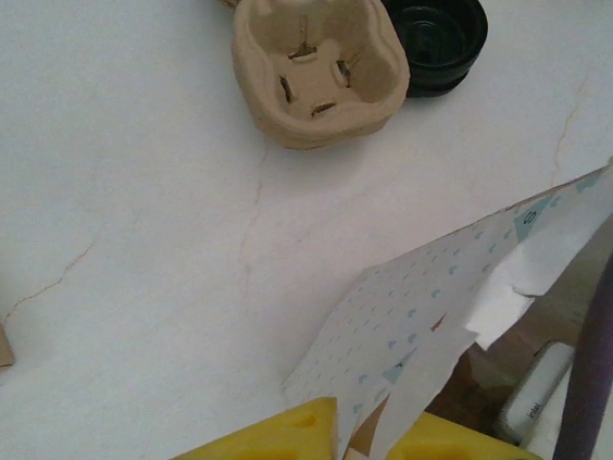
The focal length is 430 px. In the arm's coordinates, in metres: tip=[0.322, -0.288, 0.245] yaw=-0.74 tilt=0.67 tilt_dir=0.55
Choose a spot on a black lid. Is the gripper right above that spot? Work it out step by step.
Black lid: at (442, 33)
Going straight down, the gripper lands at: (352, 419)
Gap right in the picture ~ 0.120 m
Gap up in the picture ~ 0.261 m
Picture right, in the arm's axes = (cos(yaw), sin(yaw)) = (cos(-0.74), sin(-0.74)) = (0.738, -0.674)
Picture up, in the arm's axes = (-sin(yaw), cos(yaw)) = (0.674, 0.738)
Move = gap right * picture right + gap up * picture up = 0.120 * (0.738, -0.674) + 0.261 * (0.674, 0.738) = (0.264, 0.112) m
New position = tip + move = (0.322, -0.288) + (0.264, 0.112) = (0.586, -0.176) m
Distance to move = sqrt(0.264**2 + 0.112**2) = 0.287 m
Lined up (within 0.02 m)? 0.287 >= 0.02, so no
